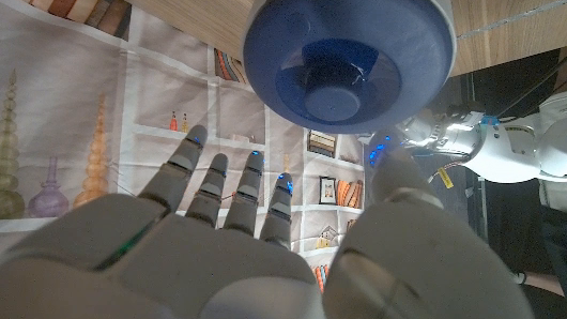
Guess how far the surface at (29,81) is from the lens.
14.0 inches

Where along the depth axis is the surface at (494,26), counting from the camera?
22.4 inches

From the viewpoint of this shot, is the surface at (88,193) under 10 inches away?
nope

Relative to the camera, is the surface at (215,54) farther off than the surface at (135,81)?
yep

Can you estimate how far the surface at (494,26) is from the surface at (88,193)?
34.5 inches

